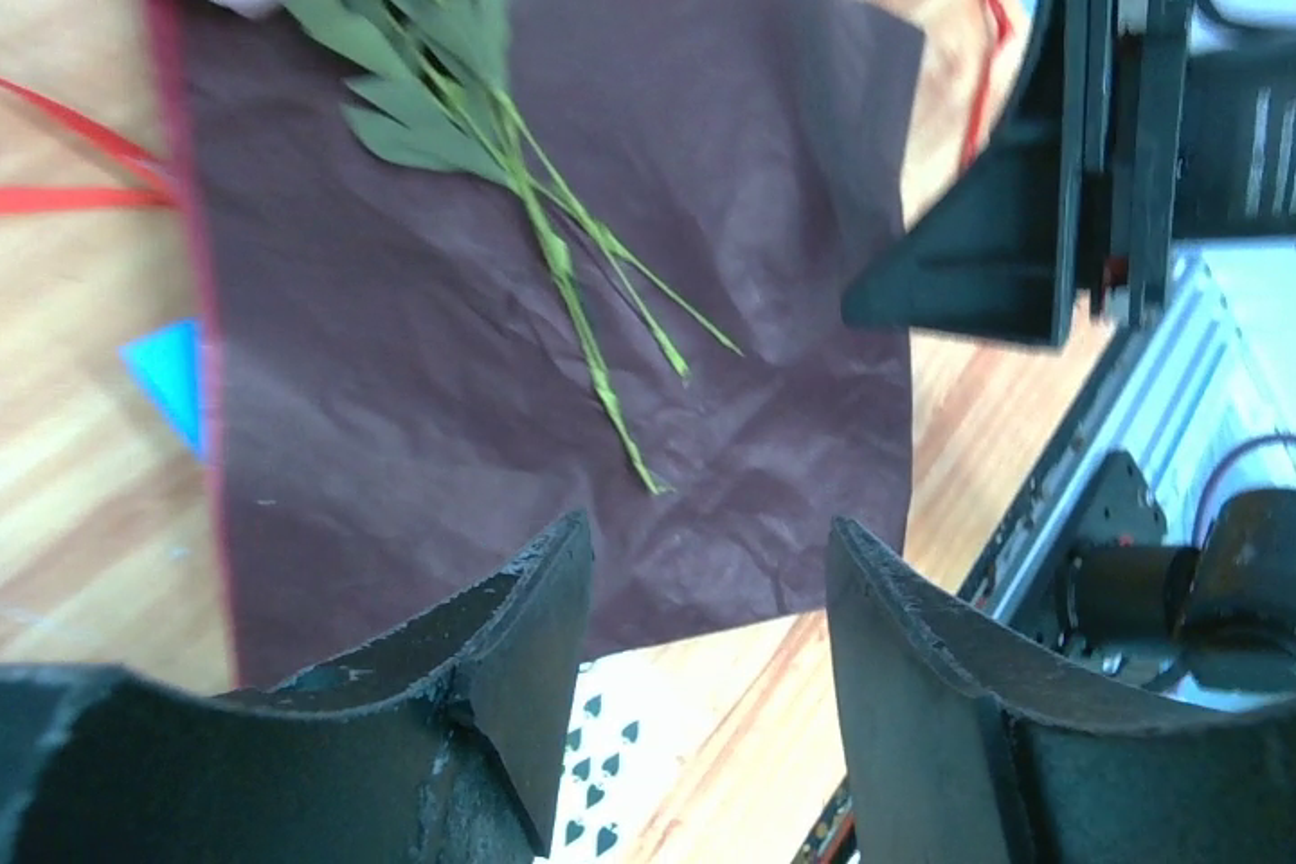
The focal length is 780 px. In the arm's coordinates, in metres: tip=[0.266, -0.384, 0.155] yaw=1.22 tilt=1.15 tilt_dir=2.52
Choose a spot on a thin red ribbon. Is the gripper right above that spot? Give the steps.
Thin red ribbon: pixel (9, 198)
Going straight down, the gripper lands at: (489, 552)
Offset right in the image: about -0.139 m
Offset up in the image: about 0.090 m
Image right, in the arm's axes = (cos(yaw), sin(yaw)) = (cos(1.22), sin(1.22)) = (0.344, 0.939)
Image up, in the arm's axes = (-sin(yaw), cos(yaw)) = (-0.939, 0.344)
Move = offset right * image right + offset up * image up = -0.139 * (0.344, 0.939) + 0.090 * (-0.939, 0.344) = (-0.132, -0.100) m
Goal = tip + move = (0.266, -0.384) + (-0.132, -0.100) = (0.134, -0.484) m
Distance to move = sqrt((-0.132)^2 + (-0.100)^2) = 0.166 m
Lined up (within 0.02 m)? 0.166 >= 0.02, so no
